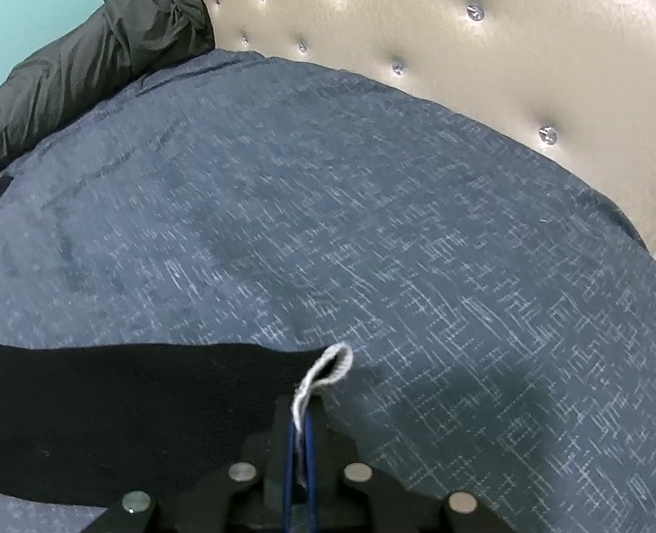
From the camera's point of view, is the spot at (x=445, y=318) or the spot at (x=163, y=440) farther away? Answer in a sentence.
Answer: As for the spot at (x=163, y=440) and the spot at (x=445, y=318), the farther away is the spot at (x=445, y=318).
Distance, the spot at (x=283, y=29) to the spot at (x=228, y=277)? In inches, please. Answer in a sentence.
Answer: The vector from the spot at (x=283, y=29) to the spot at (x=228, y=277) has a length of 19.6in.
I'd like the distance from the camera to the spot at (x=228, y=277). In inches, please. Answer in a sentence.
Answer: The picture puts the spot at (x=228, y=277) at a depth of 8.9in.
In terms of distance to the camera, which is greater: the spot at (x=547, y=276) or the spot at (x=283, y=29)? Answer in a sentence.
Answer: In terms of distance to the camera, between the spot at (x=547, y=276) and the spot at (x=283, y=29) the larger belongs to the spot at (x=283, y=29).
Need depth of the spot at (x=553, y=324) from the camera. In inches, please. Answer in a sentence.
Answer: The spot at (x=553, y=324) sits 6.8in from the camera.
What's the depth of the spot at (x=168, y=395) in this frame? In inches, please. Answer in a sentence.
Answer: The estimated depth of the spot at (x=168, y=395) from the camera is 6.6in.
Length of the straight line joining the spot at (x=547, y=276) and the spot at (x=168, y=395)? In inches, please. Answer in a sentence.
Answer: The estimated distance from the spot at (x=168, y=395) to the spot at (x=547, y=276) is 9.9in.
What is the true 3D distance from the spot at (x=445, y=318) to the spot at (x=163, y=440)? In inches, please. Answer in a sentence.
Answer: The segment joining the spot at (x=445, y=318) and the spot at (x=163, y=440) has a length of 6.8in.
